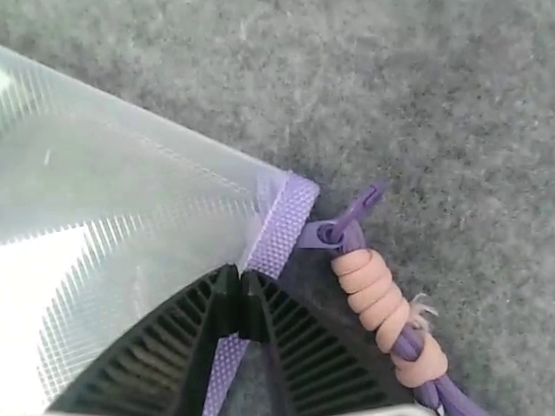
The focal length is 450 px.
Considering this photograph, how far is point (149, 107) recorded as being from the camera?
148 mm

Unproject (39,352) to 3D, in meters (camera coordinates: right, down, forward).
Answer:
(-0.072, 0.044, 0.135)

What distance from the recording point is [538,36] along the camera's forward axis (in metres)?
0.160

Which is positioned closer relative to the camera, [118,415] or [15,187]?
[118,415]

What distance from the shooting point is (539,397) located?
0.142m

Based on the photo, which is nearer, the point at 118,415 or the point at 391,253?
the point at 118,415

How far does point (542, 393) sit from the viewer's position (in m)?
0.142

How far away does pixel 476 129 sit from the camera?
15.4cm

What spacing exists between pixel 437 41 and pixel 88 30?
0.392 feet

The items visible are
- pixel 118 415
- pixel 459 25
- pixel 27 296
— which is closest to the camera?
pixel 118 415

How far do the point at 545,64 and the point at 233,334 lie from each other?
5.57 inches

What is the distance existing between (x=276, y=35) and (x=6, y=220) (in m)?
0.106

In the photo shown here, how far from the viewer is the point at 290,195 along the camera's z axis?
13.6cm

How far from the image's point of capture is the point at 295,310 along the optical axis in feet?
0.349

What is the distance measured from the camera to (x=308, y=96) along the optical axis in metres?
0.152

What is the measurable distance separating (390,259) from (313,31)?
8.2 cm

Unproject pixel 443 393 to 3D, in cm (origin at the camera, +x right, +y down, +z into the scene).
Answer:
(5.0, 5.7, 13.7)

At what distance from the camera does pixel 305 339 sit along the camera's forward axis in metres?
0.099

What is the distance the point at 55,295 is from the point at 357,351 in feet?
0.311

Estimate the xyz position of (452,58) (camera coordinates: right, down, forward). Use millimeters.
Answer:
(61, -52, 157)

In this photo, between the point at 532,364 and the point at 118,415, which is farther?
the point at 532,364

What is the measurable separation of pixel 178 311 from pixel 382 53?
0.361 feet

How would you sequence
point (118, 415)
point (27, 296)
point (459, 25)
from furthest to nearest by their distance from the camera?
point (459, 25), point (27, 296), point (118, 415)
